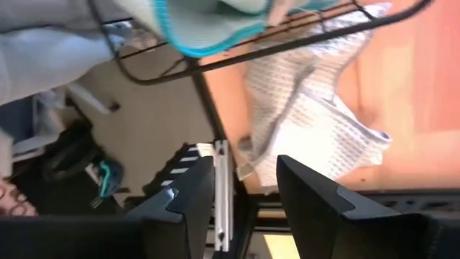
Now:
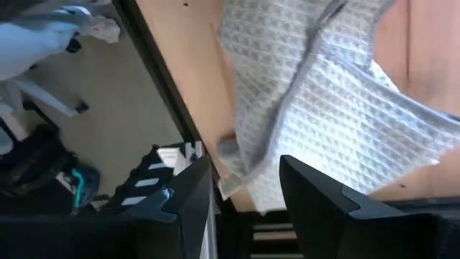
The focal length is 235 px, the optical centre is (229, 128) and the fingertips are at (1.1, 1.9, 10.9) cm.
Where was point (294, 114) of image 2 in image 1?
[286, 126]
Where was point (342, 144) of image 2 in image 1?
[317, 146]
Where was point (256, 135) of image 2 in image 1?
[263, 138]
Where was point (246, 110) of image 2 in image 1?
[258, 122]
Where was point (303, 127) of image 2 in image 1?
[292, 134]
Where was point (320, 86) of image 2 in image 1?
[302, 111]
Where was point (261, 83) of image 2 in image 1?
[268, 107]
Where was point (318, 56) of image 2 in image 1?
[300, 94]
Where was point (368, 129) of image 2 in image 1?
[333, 138]
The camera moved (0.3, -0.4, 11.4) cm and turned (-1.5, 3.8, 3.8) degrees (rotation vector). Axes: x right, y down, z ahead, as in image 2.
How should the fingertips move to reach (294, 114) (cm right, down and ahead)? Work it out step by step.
Same point in image 1: (286, 126)
Lens distortion: small
With the camera's turn undone = (286, 126) rotated by (1.5, -3.8, -3.8) degrees = (269, 117)
Shift in x = 269 - 294 = -25 px
Pixels from centre = 269 - 229 = 40 px
Depth = (focal length * move right - pixels from centre * move ahead) / shift = (235 * 0.3 - 40 * 11.4) / (-25) = (70.5 - 456) / (-25) = -385.5 / (-25) = 15.4 cm
Right of the camera = (x - centre x) * depth / focal length = (294 - 229) * 15.4 / 235 = 4.3 cm
Down from the camera = (y - centre y) * depth / focal length = (114 - 128) * 15.4 / 235 = -0.9 cm
Offset = (right, down, depth) - fingertips = (4.3, -0.9, 15.4) - (1.1, 1.9, 10.9) = (3.2, -2.8, 4.5) cm
Between the fingers? no
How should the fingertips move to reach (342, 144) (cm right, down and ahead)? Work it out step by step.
Same point in image 1: (317, 146)
Lens distortion: small
With the camera's turn undone = (317, 146) rotated by (1.5, -3.8, -3.8) degrees = (300, 134)
Shift in x = 300 - 342 = -42 px
Pixels from centre = 300 - 229 = 71 px
Depth = (focal length * move right - pixels from centre * move ahead) / shift = (235 * 0.3 - 71 * 11.4) / (-42) = (70.5 - 809.4) / (-42) = -738.9 / (-42) = 17.6 cm
Right of the camera = (x - centre x) * depth / focal length = (342 - 229) * 17.6 / 235 = 8.5 cm
Down from the camera = (y - centre y) * depth / focal length = (144 - 128) * 17.6 / 235 = 1.2 cm
Offset = (right, down, depth) - fingertips = (8.5, 1.2, 17.6) - (1.1, 1.9, 10.9) = (7.4, -0.7, 6.7) cm
Between the fingers? no
